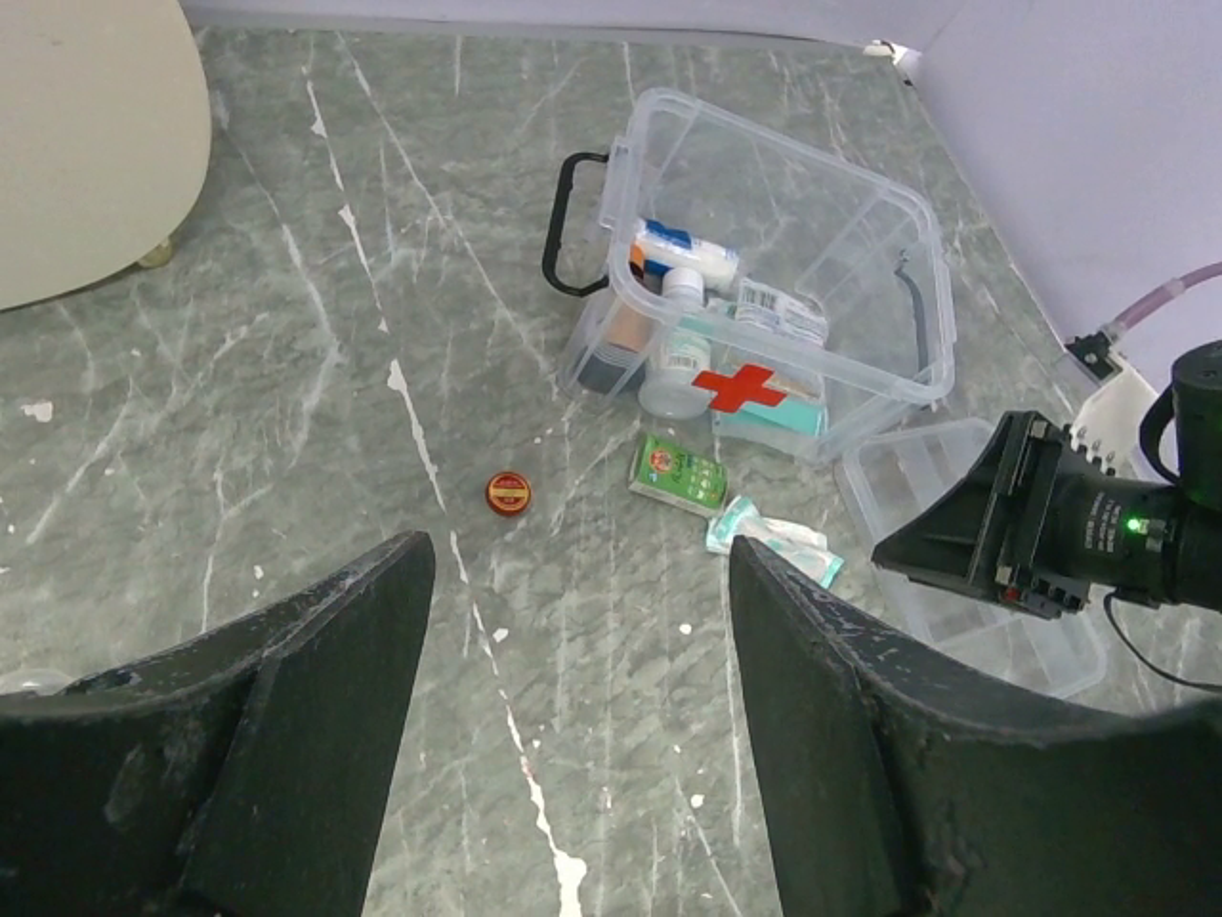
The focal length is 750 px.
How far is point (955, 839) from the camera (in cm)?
6.2
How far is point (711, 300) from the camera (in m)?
0.54
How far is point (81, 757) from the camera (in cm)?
5.2
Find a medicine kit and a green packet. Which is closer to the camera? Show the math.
Medicine kit: at (770, 304), depth: about 51.3 cm
Green packet: at (669, 472), depth: about 46.4 cm
Depths: 46.4 < 51.3
Answer: green packet
